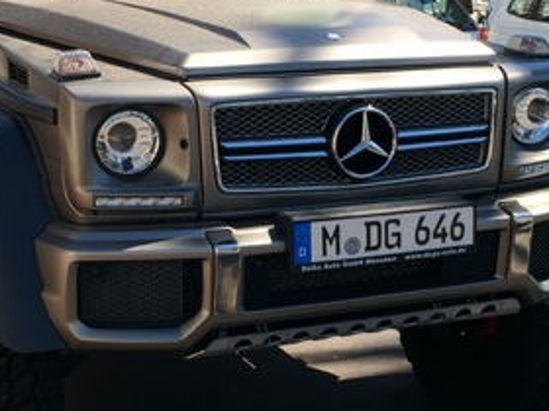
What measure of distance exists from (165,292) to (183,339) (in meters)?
0.13

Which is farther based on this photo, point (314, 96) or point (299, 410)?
point (299, 410)

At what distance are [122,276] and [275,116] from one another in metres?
0.60

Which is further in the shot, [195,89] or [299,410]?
[299,410]

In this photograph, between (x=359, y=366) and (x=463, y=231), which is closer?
(x=463, y=231)

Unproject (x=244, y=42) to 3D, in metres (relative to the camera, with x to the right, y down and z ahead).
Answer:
(-0.09, -0.47, 3.07)

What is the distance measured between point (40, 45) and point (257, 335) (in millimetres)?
1174

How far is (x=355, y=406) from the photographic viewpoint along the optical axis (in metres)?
4.27

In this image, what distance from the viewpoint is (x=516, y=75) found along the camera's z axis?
3.29 metres

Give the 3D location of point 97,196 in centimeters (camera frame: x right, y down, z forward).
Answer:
(-46, -2, 281)

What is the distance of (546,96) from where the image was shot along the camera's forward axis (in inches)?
134

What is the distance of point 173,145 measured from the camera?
2861 millimetres

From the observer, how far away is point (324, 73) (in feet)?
10.0

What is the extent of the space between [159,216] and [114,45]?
0.60 m

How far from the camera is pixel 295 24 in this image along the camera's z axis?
3.32m

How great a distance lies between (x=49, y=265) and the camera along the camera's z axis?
281 centimetres

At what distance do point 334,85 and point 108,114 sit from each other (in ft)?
2.11

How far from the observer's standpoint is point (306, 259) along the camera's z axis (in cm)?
294

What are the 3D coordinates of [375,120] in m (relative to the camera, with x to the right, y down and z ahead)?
(0.29, -0.24, 3.07)

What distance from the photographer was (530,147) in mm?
3378

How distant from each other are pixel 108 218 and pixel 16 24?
41.9 inches
